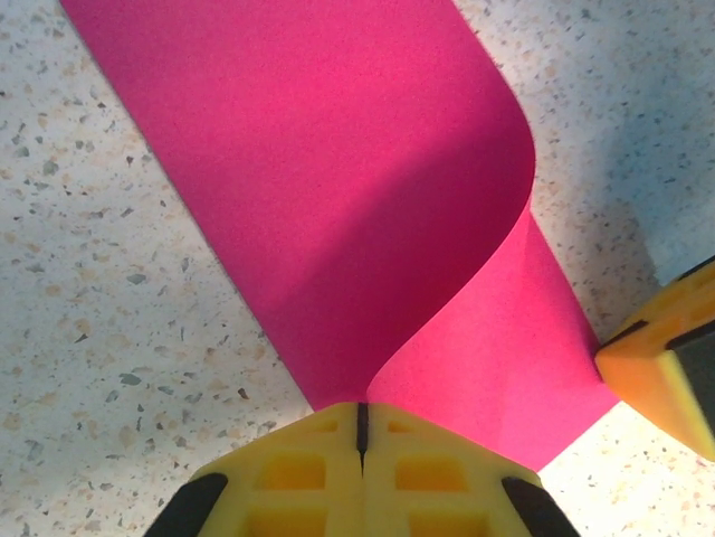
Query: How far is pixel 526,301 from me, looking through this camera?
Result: I'd say 145 mm.
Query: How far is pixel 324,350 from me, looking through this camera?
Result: I'd say 127 mm.
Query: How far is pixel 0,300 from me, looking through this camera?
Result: I'd say 107 mm.
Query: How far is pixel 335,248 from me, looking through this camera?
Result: I'd say 129 mm.
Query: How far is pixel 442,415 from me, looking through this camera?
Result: I'd say 136 mm.
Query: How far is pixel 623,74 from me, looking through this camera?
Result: I'd say 158 mm.
